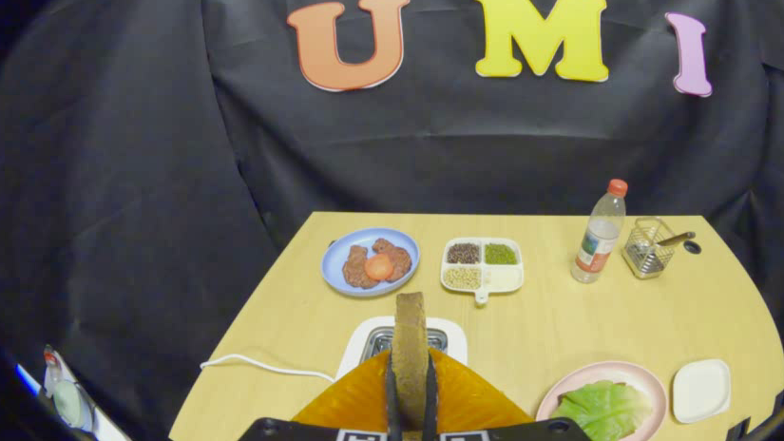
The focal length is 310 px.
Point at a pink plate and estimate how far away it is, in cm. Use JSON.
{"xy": [620, 372], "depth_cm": 33.1}
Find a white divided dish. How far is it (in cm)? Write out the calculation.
Position in the image: (502, 277)
Opposite edges: (440, 271), (523, 271)
Apparent size = 523 − 440 = 83 px
Real size ≈ 16.6 cm
Distance = focal length × real size ÷ apparent size = 310 × 16.6 ÷ 83 = 62.0 cm
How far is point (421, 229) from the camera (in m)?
0.747
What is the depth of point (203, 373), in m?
0.361
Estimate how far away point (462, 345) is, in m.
0.279
